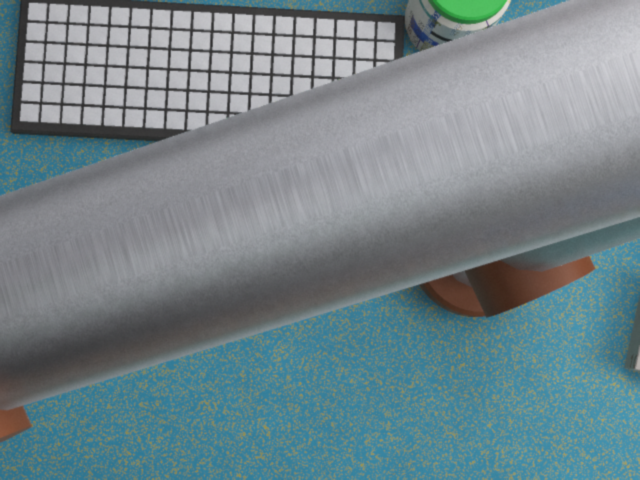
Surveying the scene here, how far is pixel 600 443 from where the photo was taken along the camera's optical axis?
0.905 m

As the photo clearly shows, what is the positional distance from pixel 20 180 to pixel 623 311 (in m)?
0.572

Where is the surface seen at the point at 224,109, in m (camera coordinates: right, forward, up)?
(-0.088, 0.908, 0.120)

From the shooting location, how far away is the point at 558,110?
0.272 metres

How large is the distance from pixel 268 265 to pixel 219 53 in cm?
65.3

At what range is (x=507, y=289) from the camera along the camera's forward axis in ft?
2.368

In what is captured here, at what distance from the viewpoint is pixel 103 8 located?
913mm

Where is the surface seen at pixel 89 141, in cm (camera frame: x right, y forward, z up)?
(-21.4, 91.8, 9.1)

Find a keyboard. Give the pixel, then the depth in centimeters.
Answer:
(178,63), 91.0 centimeters

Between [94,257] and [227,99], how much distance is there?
2.075 ft

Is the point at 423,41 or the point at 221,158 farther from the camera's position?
the point at 423,41

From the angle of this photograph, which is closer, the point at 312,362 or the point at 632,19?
the point at 632,19

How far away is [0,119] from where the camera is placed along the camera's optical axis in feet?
3.008

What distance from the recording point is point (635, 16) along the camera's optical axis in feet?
0.900

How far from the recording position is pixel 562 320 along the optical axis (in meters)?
0.915

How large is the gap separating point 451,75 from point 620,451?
0.708 m

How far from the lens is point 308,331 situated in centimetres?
90.7

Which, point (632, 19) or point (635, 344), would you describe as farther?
point (635, 344)
